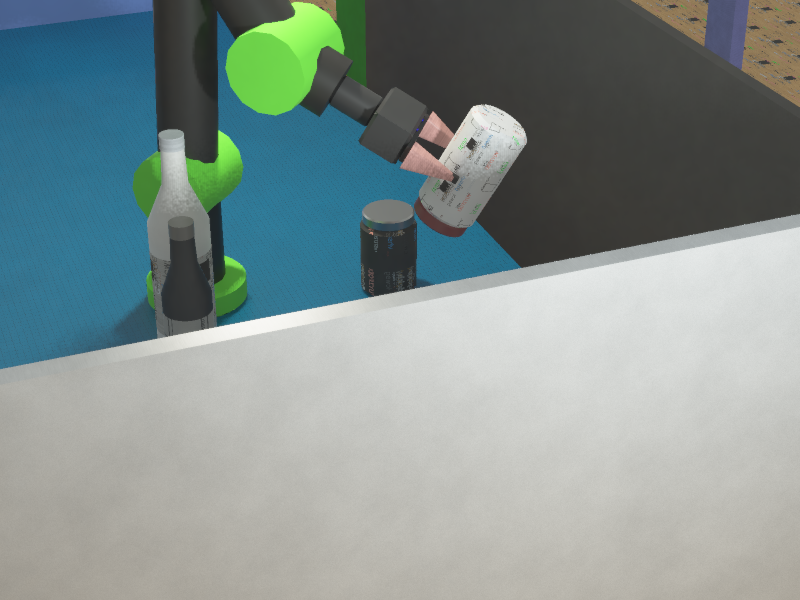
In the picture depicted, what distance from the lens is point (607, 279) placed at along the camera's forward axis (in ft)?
3.988

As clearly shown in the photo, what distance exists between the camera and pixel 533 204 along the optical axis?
269.1 centimetres

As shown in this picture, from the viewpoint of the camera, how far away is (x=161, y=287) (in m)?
1.925

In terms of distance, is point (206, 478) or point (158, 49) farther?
point (158, 49)

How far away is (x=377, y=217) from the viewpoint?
2.072 m

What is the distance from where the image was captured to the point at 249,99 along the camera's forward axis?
183.7cm

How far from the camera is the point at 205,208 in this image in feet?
6.546

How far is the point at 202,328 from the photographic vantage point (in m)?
1.857

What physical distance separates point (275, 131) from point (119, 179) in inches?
11.67

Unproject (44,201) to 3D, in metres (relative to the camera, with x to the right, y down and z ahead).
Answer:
(-0.542, -0.150, 2.385)

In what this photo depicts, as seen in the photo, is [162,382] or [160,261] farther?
[160,261]

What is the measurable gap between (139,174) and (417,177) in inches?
22.97

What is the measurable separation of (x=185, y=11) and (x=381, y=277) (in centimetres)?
45.0

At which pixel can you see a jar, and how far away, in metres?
(475, 167), 1.826 metres

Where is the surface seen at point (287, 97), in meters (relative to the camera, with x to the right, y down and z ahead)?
(-0.130, -0.235, 1.815)

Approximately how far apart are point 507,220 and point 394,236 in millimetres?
772

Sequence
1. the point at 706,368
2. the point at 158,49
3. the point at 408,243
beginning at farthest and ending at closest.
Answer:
the point at 408,243 → the point at 158,49 → the point at 706,368

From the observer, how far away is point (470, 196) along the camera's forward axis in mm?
1846
